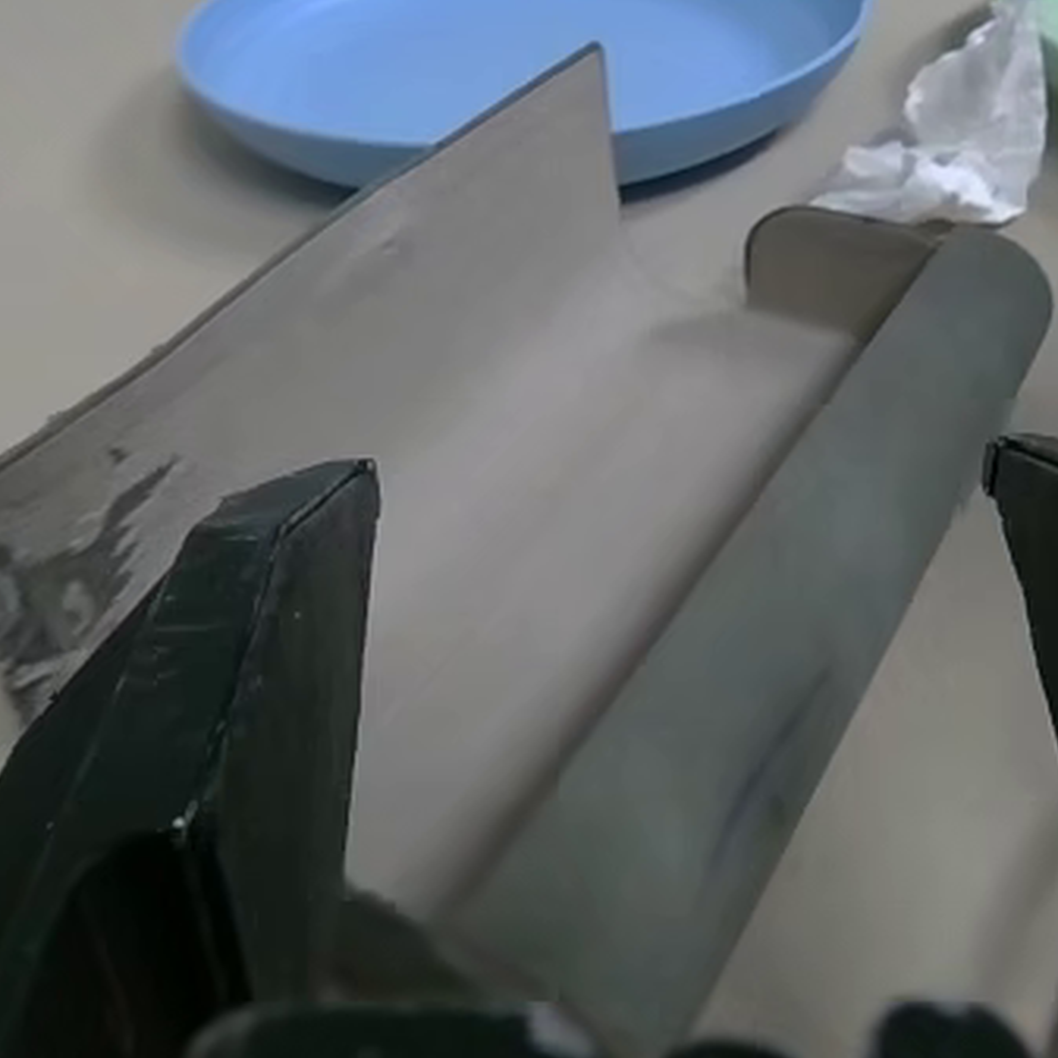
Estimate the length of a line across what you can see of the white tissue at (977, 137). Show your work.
Physical size ~ 3.3 cm
Edge pixels: (913, 78), (1029, 184)
Size in pixels = sqrt((1029 - 913)**2 + (184 - 78)**2) = 157 px
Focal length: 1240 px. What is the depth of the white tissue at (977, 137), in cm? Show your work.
Depth = focal length * physical size / size in pixels = 1240 * 3.3 / 157 = 26.1 cm
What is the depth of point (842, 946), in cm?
13.5
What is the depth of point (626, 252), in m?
0.245
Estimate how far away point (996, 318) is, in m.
0.187
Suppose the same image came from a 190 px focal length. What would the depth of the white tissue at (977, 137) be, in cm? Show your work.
Depth = focal length * physical size / size in pixels = 190 * 3.3 / 157 = 4.0 cm
